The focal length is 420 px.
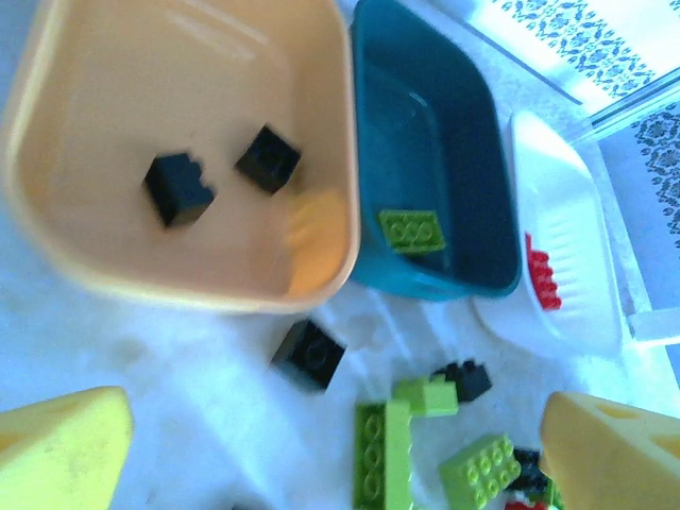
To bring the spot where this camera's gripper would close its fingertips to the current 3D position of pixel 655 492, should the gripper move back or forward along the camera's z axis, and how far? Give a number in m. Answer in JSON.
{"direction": "back", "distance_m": 0.031}

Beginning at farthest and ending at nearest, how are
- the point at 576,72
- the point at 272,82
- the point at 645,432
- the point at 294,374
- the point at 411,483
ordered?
1. the point at 576,72
2. the point at 272,82
3. the point at 411,483
4. the point at 294,374
5. the point at 645,432

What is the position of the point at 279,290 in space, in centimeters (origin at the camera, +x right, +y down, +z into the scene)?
(-3.3, 2.0, 26.3)

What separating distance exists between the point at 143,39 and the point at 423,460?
339 mm

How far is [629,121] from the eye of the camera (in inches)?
30.35

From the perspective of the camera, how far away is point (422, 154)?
40.5 cm

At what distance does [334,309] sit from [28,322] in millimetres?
173

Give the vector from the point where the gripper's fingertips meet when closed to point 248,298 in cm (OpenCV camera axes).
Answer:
(-3.8, -1.7, 8.8)

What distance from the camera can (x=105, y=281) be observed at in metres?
0.15

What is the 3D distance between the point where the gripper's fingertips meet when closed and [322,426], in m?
0.18

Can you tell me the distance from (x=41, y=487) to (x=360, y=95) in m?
0.26

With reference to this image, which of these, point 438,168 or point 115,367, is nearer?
point 115,367

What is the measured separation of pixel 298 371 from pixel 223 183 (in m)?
0.13

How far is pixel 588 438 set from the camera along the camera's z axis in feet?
0.26

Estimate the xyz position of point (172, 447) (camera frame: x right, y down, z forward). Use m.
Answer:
(-0.080, 0.094, 0.206)

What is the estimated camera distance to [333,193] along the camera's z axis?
25.3cm

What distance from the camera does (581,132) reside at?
0.71m

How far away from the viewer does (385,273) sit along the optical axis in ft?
0.87

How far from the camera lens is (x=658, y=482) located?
62 mm

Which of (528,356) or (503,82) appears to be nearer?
(528,356)

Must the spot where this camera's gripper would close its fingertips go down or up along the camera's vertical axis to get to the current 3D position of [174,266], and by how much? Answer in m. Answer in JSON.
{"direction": "up", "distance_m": 0.030}

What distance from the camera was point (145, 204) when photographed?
0.767ft

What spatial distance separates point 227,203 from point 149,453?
0.478ft

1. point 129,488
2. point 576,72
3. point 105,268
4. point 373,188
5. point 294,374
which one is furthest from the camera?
point 576,72

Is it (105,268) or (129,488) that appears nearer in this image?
(105,268)

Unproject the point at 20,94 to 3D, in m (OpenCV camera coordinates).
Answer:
(-0.119, -0.063, 0.158)

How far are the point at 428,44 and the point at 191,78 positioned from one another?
0.22 meters
